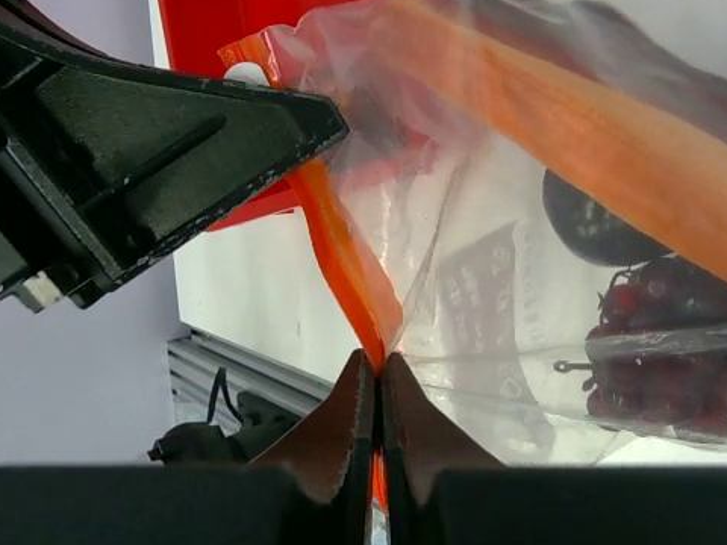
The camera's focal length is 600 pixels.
The distance between the lens and the spot at (84, 305) is 7 inches.
In the comparison between the spot at (244, 308) and the spot at (29, 289), the closer to the camera is the spot at (29, 289).
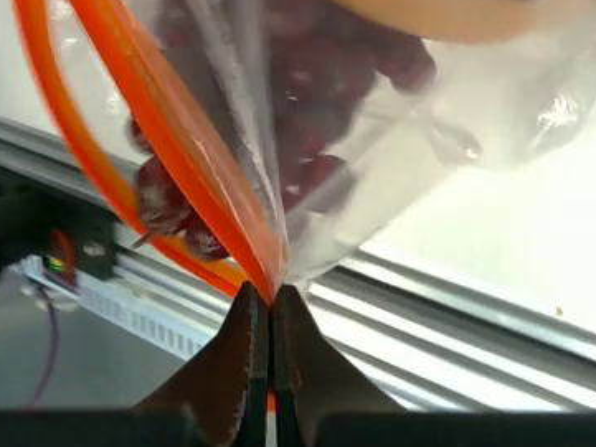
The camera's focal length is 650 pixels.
The distance between the lens and the spot at (557, 131) is 13 inches.
In the comparison between the spot at (80, 325) and the spot at (344, 371), the closer to the camera is the spot at (344, 371).
